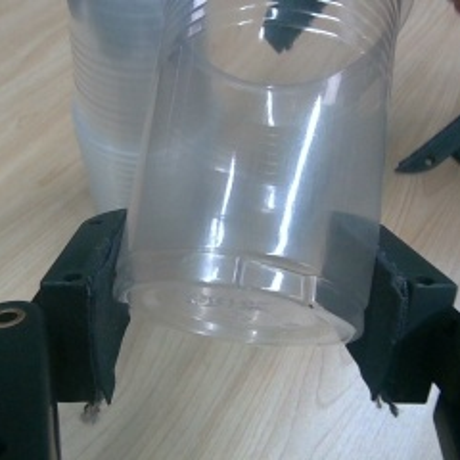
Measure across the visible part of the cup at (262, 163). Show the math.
True size: about 4.6 cm
Endpoints: (145, 148), (379, 178)
Size in pixels = sqrt((379 - 145)^2 + (178 - 148)^2) = 236 px
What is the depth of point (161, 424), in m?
0.21
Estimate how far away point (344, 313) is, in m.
0.07
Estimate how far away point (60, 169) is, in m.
0.30
